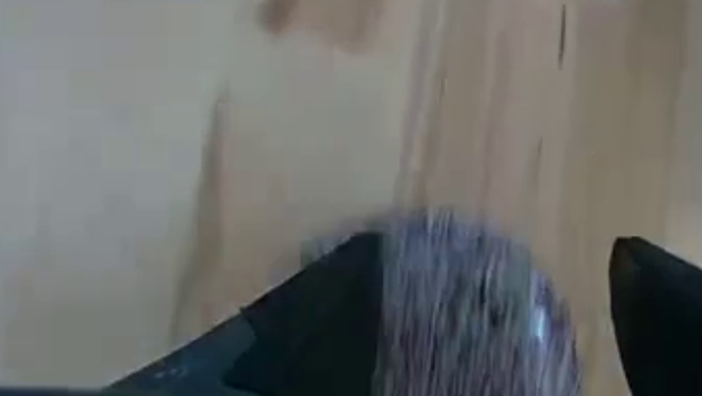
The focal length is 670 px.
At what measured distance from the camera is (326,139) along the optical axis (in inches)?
6.36

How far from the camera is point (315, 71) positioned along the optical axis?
16.2 centimetres

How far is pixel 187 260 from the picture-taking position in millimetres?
155

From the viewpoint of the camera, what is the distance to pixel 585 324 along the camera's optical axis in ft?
0.549

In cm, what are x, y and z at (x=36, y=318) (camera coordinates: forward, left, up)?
(14.9, 6.4, -2.4)

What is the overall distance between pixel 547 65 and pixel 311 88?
0.063 metres

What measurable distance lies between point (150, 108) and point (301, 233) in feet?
0.144

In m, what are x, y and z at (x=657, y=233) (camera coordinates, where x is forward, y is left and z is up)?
(0.173, -0.083, -0.010)

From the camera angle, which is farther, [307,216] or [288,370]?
[307,216]

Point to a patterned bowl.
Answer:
[464, 374]

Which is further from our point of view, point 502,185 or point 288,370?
point 502,185

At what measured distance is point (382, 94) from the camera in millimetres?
164

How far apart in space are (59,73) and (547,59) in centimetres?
11.7

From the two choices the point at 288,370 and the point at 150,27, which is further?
the point at 150,27

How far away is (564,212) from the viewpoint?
0.169m

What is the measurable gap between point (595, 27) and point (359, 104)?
7.0 centimetres

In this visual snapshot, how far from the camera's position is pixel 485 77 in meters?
0.169

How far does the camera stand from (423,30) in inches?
6.59
